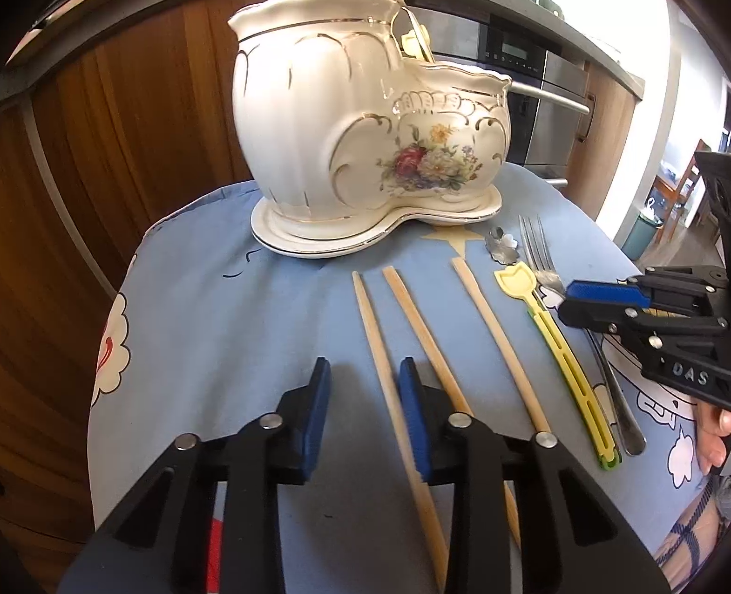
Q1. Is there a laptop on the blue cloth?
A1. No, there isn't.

Q2. distance from camera to the cream two-pot ceramic holder seen at [367, 133]? Use centimeters.
A2. 11.1 cm.

Q3. Now determine: the surface at [356, 453] or the surface at [375, 235], which is farther from the camera?
A3. The surface at [375, 235].

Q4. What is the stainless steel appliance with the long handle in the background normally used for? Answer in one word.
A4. Baking

Q5. Any idea how far the surface at [356, 453] is from the cream two-pot ceramic holder seen at [367, 133]? Use centimeters.
A5. 13.3 cm.

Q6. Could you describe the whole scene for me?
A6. A cream ceramic container with gold trim and painted flowers stands on a blue patterned cloth, with slim wooden sticks, a yellow plastic utensil, a fork and a flower-shaped metal piece laid out in front of it. Black gripper jaws reach in from the bottom, and another black gripper with a hand near it shows at the right. Wood-grain panels and a built-in oven are in the background.

